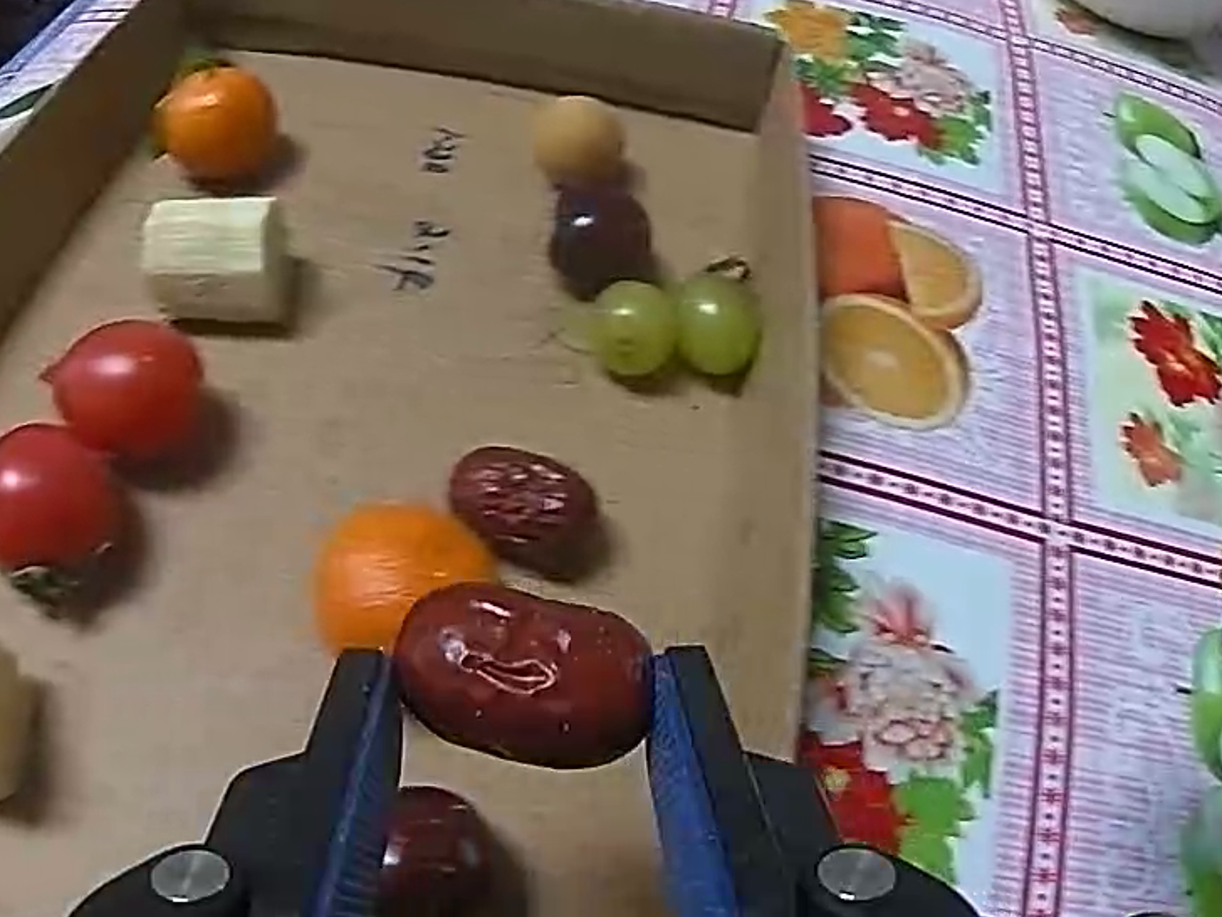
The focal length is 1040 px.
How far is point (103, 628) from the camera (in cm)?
20.2
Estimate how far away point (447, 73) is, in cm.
33.1
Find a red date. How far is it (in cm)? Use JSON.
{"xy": [526, 667], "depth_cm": 11.4}
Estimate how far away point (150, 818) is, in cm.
17.8
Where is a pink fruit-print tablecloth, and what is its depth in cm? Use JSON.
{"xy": [1211, 251], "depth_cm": 30.5}
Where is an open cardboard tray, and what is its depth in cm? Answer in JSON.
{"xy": [405, 15], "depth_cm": 32.0}
